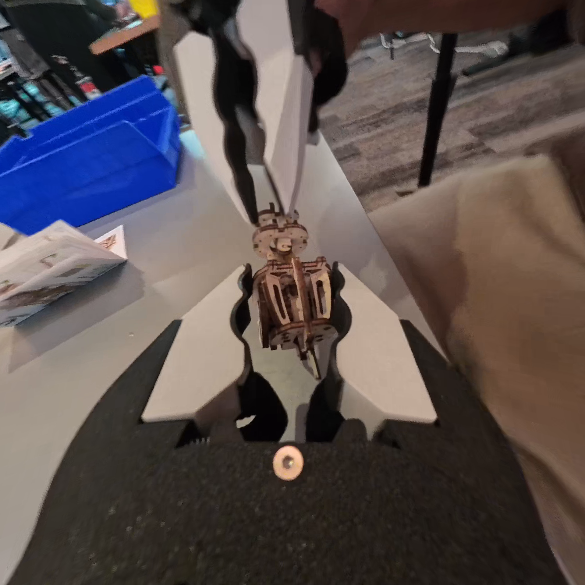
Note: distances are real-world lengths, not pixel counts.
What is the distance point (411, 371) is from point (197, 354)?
67mm

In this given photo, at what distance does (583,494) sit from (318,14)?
12.43 inches

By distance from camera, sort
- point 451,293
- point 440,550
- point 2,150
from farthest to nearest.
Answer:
point 2,150
point 451,293
point 440,550

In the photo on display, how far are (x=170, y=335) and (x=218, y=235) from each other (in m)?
0.237

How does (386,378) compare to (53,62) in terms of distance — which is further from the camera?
(53,62)

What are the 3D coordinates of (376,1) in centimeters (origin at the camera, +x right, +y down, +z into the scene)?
(6.1, -21.2, 17.9)

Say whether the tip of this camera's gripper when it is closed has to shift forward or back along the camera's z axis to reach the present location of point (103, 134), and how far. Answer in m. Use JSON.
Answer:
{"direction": "forward", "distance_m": 0.160}

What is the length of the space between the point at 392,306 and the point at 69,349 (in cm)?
33.1

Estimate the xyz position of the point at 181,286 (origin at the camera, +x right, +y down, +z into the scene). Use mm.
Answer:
(-122, -7, 271)

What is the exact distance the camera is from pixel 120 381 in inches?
2.76

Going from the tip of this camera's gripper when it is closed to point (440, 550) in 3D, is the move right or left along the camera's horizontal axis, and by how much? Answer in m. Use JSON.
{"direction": "right", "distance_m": 0.024}

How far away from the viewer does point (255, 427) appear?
0.174 metres

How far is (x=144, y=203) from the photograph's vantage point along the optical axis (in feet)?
1.302

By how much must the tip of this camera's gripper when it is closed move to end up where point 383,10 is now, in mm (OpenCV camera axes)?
(69, -200, 34)

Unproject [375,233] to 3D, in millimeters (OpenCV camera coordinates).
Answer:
(81, -57, 238)

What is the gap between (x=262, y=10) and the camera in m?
0.108

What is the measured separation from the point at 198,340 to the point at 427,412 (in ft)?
0.235

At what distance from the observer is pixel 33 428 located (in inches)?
8.74

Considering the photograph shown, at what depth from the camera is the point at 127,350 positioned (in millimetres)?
243

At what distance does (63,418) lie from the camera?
220 millimetres

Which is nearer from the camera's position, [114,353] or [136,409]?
[136,409]

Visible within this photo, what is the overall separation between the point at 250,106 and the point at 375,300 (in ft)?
0.479

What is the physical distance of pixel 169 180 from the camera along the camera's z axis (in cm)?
38.7

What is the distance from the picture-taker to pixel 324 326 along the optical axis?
12.3 centimetres

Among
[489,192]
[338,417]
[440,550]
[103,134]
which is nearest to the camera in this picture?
[440,550]

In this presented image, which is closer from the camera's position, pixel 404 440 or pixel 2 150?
pixel 404 440

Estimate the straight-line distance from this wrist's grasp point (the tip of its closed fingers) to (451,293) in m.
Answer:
0.177
